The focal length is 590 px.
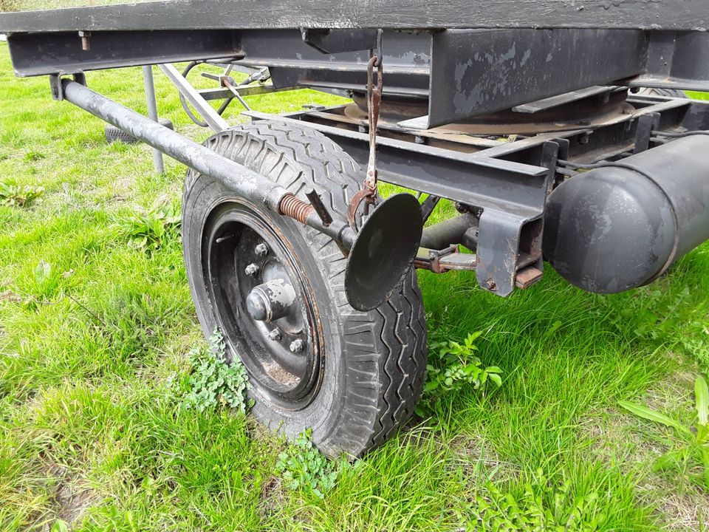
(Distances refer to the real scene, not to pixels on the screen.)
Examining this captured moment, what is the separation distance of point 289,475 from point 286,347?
533 mm

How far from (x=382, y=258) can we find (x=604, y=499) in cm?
112

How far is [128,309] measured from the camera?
9.67 feet

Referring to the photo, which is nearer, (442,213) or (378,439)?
(378,439)

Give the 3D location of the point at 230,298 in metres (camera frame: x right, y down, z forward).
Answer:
(-0.52, 0.13, 2.49)

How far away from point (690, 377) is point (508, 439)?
93cm

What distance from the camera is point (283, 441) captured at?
85.2 inches

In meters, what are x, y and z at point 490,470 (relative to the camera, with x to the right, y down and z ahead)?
(0.47, 0.71, 2.05)

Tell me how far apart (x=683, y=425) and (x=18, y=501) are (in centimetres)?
237

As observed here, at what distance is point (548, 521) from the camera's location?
1.79 meters

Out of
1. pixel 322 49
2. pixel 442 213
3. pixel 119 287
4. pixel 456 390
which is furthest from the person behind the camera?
pixel 442 213

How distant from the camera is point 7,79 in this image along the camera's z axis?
11.0 metres

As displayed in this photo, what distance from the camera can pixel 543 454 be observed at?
2043 mm

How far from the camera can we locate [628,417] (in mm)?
2283

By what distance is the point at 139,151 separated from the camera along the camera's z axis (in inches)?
232

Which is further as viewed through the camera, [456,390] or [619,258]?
[456,390]

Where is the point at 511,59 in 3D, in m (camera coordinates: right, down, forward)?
(0.42, -0.56, 1.60)

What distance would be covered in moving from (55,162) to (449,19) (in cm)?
534

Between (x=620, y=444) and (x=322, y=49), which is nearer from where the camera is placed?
(x=322, y=49)

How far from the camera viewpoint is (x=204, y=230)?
2.29 metres

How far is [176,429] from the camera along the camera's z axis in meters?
2.23

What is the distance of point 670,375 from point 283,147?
187 cm

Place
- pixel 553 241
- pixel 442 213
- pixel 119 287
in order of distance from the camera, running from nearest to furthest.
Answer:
pixel 553 241
pixel 119 287
pixel 442 213
